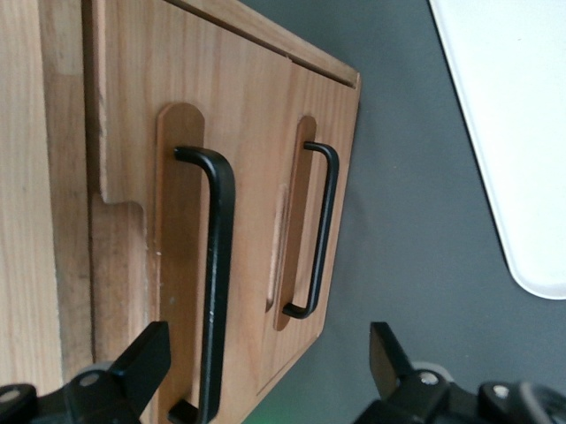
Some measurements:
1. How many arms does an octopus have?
An octopus has eight arms.
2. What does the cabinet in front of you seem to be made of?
It seems to be made of light-coloured wood.
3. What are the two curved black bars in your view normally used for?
Pulling doors open
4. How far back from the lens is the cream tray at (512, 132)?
Around 33.1 centimeters.
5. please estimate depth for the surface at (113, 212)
Around 15.7 centimeters.
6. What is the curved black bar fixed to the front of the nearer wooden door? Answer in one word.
Handle
